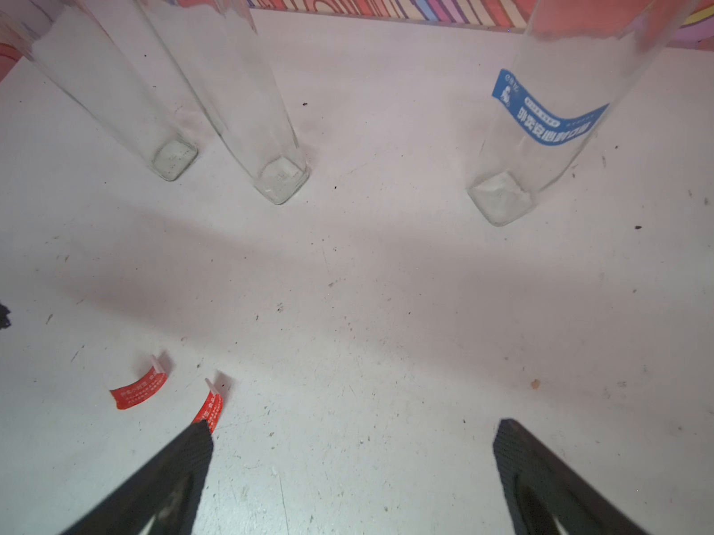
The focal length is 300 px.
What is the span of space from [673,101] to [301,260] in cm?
42.3

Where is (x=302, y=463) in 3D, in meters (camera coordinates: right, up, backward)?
(-0.044, -0.149, -0.243)

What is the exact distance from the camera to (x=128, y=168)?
14.81 inches

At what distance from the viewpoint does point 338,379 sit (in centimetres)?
26.2

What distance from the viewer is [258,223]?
1.072 ft

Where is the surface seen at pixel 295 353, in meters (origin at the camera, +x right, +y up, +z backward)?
(-0.057, -0.073, -0.274)

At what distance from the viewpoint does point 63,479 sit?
0.259 metres

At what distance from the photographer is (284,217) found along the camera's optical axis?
1.067ft

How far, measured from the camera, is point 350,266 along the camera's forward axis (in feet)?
0.977

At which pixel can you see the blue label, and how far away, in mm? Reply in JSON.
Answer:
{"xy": [544, 116], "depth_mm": 183}

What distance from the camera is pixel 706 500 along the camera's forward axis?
0.210m

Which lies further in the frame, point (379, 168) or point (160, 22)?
point (379, 168)

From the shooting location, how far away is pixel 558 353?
251mm

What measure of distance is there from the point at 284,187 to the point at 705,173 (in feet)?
1.368

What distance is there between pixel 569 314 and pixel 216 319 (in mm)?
323

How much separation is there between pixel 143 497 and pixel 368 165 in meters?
0.317

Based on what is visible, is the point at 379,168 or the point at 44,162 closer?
the point at 379,168

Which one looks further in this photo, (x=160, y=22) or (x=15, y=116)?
(x=15, y=116)
